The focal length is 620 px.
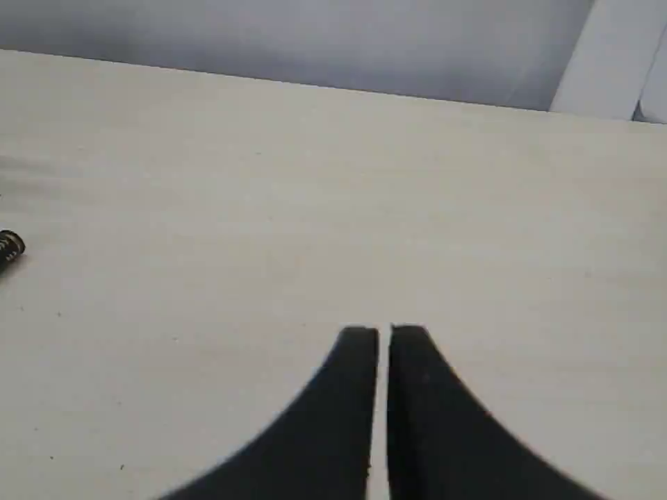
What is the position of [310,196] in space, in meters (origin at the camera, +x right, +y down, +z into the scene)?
(-0.018, -0.042, 0.490)

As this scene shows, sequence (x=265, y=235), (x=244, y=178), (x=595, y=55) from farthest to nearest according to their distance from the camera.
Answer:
(x=595, y=55) → (x=244, y=178) → (x=265, y=235)

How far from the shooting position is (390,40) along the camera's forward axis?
2.235 ft

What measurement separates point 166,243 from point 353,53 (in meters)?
0.370

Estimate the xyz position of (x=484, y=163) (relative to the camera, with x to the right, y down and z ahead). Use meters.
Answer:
(0.142, -0.081, 0.574)

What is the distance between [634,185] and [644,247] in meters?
0.112

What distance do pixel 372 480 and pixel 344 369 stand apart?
0.724 feet

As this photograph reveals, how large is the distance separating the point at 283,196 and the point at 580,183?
280 millimetres

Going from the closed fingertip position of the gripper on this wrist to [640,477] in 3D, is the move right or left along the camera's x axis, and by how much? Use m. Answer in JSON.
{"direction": "right", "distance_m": 0.145}

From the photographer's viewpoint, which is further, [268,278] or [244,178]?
[244,178]

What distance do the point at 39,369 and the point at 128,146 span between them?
24.4 cm

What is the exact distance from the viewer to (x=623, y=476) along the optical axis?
12.16 inches

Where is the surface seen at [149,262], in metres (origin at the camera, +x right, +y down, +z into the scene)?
(-0.116, 0.008, 0.404)

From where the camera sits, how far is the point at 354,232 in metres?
0.458

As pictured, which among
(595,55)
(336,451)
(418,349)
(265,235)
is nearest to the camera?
(336,451)

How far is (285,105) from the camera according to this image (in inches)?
24.63

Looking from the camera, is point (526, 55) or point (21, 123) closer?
point (21, 123)

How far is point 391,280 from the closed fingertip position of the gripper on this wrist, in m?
0.296

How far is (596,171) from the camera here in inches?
23.22

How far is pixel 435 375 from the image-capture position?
94 mm

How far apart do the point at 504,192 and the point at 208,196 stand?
251mm

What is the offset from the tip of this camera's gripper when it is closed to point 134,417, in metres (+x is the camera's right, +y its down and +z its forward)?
(-0.105, 0.057, 0.188)

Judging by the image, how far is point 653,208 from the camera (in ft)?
1.781

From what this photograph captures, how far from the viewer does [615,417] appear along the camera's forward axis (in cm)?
33.9

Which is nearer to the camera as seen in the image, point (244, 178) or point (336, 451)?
point (336, 451)

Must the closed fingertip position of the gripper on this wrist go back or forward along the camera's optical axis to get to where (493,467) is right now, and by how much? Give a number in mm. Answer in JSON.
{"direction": "back", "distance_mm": 52}

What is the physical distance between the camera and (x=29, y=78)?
603mm
